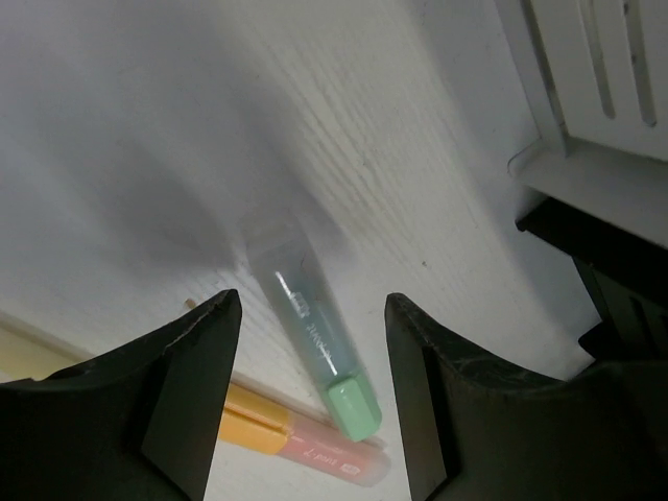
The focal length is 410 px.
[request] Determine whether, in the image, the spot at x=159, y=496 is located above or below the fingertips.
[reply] Below.
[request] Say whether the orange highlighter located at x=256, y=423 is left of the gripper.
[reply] Yes.
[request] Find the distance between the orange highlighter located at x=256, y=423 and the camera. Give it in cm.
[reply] 18.5 cm.
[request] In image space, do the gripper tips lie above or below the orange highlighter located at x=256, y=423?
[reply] Above.
